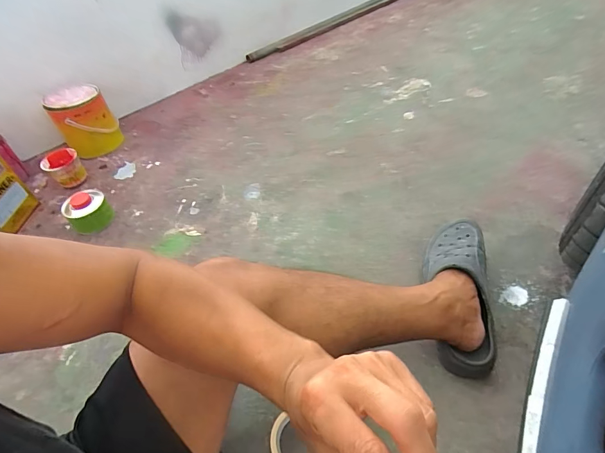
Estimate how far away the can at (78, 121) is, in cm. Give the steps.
Edge pixels: (63, 88), (104, 155)
Real size ≈ 24.1 cm
Size in the image = √((104 − 63)² + (155 − 88)²) = 79 px
Focal length ≈ 370 px
Distance = focal length × real size / size in the image = 370 × 24.1 / 79 = 112.9 cm
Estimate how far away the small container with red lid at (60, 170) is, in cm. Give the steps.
Edge pixels: (54, 149), (74, 187)
Real size ≈ 12.2 cm
Size in the image = √((74 − 54)² + (187 − 149)²) = 43 px
Distance = focal length × real size / size in the image = 370 × 12.2 / 43 = 105.0 cm
